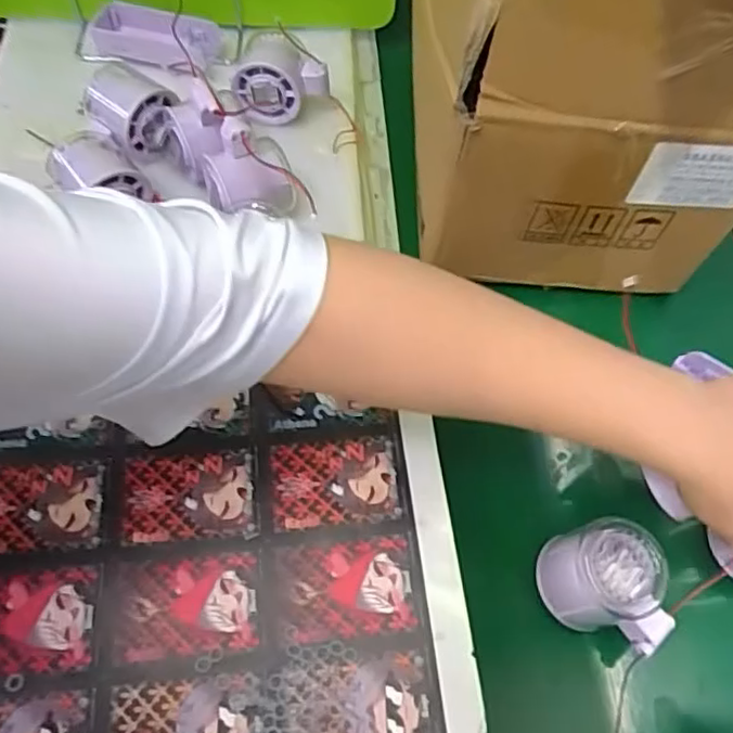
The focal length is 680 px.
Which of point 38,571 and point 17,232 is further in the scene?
point 38,571

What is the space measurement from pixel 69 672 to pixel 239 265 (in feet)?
0.820

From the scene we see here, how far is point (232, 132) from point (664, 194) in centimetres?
30.0

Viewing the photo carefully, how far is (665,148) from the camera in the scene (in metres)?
0.422

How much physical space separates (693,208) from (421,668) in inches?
13.75

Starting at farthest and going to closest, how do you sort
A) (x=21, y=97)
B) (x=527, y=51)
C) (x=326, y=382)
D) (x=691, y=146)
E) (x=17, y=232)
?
1. (x=21, y=97)
2. (x=691, y=146)
3. (x=527, y=51)
4. (x=326, y=382)
5. (x=17, y=232)

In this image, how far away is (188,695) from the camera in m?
0.370

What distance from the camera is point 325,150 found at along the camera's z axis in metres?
0.579

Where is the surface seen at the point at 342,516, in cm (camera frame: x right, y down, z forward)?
(-1.5, 9.4, 42.4)

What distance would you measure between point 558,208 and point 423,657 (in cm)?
30.1

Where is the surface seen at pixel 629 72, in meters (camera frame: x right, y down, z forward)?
(0.149, -0.167, 0.385)

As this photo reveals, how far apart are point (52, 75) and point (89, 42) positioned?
4.6 cm

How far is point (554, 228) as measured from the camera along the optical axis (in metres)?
0.481

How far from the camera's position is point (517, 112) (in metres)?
0.408

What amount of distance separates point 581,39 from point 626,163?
89 mm

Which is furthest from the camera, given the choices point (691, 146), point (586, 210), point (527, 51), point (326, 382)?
point (586, 210)

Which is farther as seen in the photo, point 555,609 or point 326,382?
point 555,609

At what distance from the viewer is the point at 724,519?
35.8cm

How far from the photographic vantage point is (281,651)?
38.5 centimetres

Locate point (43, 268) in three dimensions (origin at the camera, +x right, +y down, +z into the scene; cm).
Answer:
(-11.9, -3.6, 25.1)

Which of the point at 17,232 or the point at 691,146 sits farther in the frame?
the point at 691,146

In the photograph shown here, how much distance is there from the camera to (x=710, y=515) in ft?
1.172

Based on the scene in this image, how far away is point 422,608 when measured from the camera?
395 mm
